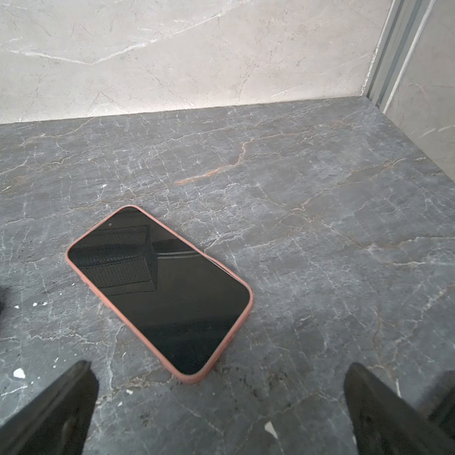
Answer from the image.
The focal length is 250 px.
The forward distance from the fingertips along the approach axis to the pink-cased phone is 8.6 cm.
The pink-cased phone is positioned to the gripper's left.
